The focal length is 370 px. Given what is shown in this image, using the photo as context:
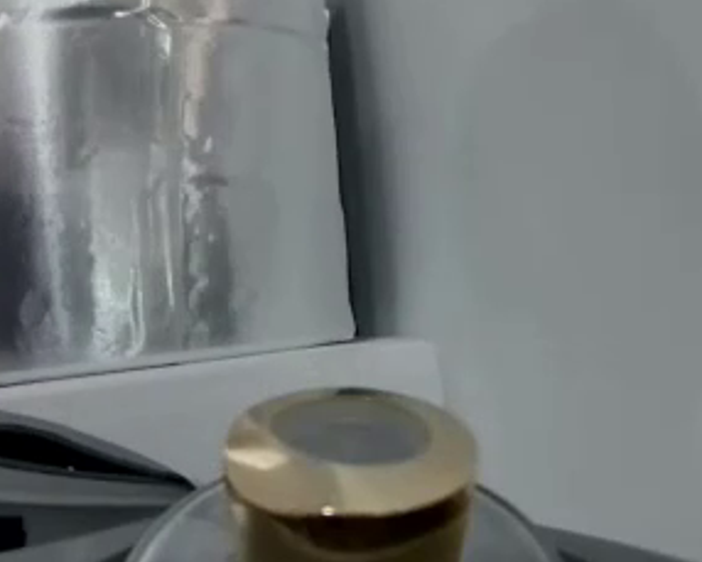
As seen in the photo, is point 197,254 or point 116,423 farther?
point 197,254

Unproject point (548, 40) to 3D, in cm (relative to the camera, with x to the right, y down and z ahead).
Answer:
(14.4, -18.4, 24.1)

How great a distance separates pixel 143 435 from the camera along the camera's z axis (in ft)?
0.693

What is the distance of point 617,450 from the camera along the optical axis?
0.189 metres

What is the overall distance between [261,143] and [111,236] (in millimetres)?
156

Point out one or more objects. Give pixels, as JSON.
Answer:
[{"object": "gold cap", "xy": [347, 511]}]

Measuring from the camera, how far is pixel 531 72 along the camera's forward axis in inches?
10.08

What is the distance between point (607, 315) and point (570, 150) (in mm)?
114

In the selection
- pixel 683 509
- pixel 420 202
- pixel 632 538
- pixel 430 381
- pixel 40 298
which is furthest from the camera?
pixel 420 202

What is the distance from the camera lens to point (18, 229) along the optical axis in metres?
0.239

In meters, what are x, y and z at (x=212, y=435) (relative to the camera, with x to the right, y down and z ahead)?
(-0.097, 0.105, 0.231)

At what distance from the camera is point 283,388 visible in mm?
261

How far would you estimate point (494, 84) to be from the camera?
0.287 metres

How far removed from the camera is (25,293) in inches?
9.23

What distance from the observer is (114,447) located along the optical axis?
0.128 metres

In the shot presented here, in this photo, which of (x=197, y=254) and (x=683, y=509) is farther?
(x=197, y=254)

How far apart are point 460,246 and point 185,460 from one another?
27.9 cm

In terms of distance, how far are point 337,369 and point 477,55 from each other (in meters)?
0.297
